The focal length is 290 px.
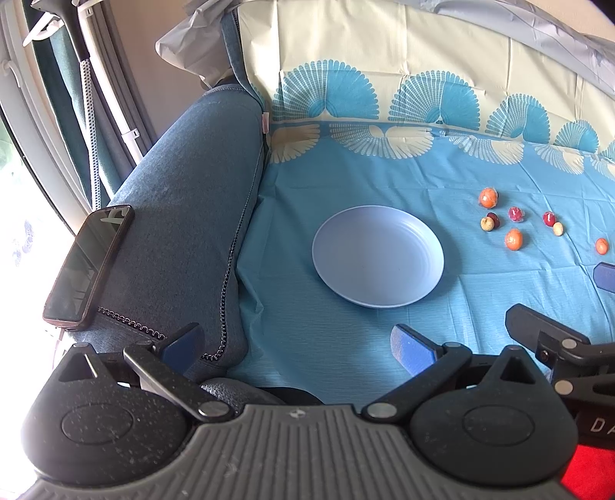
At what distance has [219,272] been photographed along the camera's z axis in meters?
0.359

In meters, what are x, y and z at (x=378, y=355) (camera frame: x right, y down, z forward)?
(0.097, 0.122, 0.328)

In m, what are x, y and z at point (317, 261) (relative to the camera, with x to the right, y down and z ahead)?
(0.025, 0.007, 0.407)

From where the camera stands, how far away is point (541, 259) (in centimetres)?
37.7

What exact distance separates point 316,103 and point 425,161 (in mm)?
298

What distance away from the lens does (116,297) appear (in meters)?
0.233

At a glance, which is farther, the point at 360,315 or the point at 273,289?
the point at 273,289

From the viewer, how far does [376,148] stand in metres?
0.634

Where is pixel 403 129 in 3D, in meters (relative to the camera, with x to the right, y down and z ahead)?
(0.268, -0.329, 0.654)

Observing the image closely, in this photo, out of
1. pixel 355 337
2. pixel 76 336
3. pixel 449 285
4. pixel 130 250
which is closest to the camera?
pixel 76 336

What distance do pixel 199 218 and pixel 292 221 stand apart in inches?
7.50

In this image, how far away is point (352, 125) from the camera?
66.7cm

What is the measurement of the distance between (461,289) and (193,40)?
2.560ft

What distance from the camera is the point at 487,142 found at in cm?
61.1

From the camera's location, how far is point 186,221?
0.327m

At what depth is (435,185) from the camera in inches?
20.92

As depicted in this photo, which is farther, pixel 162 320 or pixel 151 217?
pixel 151 217

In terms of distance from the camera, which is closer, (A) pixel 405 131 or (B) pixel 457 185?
(B) pixel 457 185

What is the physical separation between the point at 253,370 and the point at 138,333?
5.46 inches

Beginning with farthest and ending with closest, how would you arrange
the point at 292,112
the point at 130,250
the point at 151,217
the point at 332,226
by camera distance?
the point at 292,112, the point at 332,226, the point at 151,217, the point at 130,250

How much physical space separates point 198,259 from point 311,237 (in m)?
0.203

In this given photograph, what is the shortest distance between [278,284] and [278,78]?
19.84 inches

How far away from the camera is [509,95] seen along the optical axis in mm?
541
